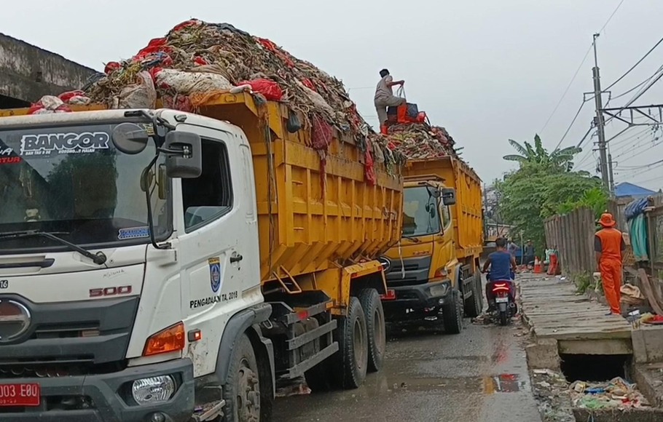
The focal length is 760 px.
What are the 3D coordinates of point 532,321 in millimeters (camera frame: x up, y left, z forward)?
(-1634, -2963, 11188)

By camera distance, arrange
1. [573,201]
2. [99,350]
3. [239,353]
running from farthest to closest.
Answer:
[573,201], [239,353], [99,350]

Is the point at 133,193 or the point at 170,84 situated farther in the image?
the point at 170,84

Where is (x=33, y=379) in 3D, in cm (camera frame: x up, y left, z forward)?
(-94, 166, 425)

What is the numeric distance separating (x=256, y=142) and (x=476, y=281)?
34.5 feet

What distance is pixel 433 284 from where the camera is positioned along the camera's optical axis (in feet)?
38.5

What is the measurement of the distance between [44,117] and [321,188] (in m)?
3.01

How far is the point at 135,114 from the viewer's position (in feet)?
15.3

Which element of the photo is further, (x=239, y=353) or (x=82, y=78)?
(x=82, y=78)

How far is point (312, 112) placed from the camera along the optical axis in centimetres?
695

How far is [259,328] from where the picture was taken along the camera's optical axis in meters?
5.79

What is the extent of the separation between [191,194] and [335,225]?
2.76 metres

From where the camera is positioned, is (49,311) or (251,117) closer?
(49,311)

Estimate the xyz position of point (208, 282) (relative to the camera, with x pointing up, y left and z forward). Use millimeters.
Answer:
(-475, 818, 5035)

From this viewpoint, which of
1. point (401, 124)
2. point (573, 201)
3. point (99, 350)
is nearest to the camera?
point (99, 350)

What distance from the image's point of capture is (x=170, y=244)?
454 centimetres

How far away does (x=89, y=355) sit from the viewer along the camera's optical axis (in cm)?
418

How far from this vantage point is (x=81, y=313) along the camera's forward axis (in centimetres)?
418

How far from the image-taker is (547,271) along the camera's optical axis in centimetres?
2873

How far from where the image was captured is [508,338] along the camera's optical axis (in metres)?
11.8

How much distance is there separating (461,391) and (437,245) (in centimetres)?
417

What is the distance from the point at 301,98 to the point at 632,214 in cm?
766

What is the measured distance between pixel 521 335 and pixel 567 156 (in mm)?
26008
